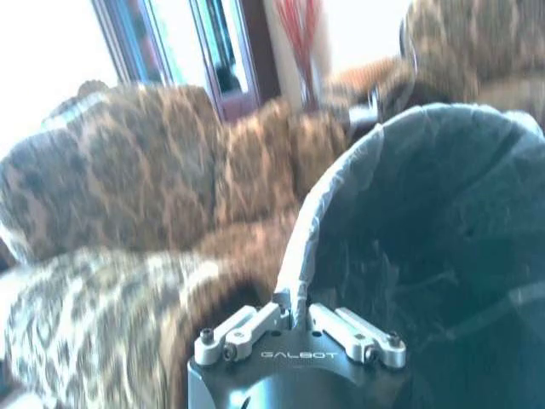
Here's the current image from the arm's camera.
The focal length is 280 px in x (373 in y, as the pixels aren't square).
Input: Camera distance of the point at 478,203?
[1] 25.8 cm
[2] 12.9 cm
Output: [1]
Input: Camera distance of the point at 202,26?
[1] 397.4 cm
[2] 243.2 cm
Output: [2]
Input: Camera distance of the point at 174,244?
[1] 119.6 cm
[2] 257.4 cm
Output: [1]
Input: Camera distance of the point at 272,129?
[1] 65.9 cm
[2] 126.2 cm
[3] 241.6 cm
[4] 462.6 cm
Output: [2]
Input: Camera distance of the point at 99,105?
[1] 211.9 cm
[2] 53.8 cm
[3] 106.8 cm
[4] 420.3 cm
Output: [3]
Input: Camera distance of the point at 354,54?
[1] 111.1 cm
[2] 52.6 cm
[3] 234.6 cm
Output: [3]
